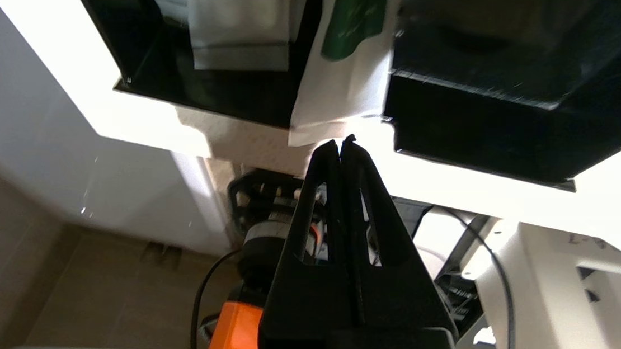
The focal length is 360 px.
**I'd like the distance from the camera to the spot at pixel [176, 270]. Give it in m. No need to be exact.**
About 1.64 m.

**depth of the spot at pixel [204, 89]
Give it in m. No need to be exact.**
About 0.16 m.

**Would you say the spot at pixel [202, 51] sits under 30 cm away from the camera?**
Yes.

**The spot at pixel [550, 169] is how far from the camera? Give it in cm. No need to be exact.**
Around 16 cm.

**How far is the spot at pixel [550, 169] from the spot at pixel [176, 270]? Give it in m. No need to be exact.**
I get 1.70 m.

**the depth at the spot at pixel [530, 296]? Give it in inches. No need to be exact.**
14 in, roughly.

